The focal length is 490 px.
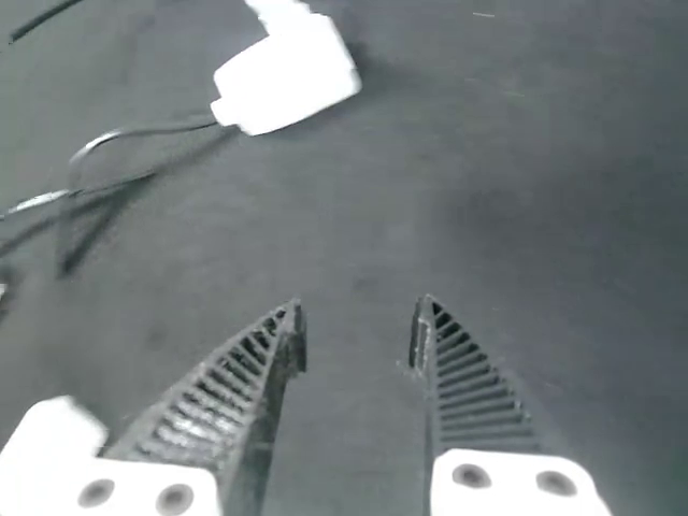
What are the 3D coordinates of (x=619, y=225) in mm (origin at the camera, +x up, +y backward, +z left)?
(9, -177, -102)

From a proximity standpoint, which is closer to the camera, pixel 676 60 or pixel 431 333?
pixel 431 333

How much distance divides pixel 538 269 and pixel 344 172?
3.35 inches

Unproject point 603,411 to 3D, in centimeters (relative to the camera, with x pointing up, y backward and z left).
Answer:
(-5.6, -17.1, -9.3)

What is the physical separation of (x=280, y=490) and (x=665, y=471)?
13.9 cm

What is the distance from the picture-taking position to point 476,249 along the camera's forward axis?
188mm

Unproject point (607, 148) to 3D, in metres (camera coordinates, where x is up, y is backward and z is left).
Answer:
(0.038, -0.182, -0.100)

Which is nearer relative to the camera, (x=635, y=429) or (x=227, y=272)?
(x=635, y=429)

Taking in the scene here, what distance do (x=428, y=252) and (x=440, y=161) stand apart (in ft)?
0.12

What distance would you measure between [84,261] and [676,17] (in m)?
0.27

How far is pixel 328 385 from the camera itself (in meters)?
0.20

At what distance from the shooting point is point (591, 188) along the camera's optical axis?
0.595ft

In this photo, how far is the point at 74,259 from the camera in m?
0.23

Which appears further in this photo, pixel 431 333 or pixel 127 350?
pixel 127 350

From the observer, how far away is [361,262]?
0.652 feet

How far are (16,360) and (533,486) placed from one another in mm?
242

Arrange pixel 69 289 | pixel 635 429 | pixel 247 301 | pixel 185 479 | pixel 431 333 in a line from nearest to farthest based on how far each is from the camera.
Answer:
pixel 185 479, pixel 431 333, pixel 635 429, pixel 247 301, pixel 69 289

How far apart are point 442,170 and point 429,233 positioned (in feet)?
0.09

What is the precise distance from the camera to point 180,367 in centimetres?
21.2

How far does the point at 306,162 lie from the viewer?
8.26 inches

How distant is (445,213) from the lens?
7.60 inches

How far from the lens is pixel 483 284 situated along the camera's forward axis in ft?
0.61

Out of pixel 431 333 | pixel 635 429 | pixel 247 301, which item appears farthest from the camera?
pixel 247 301
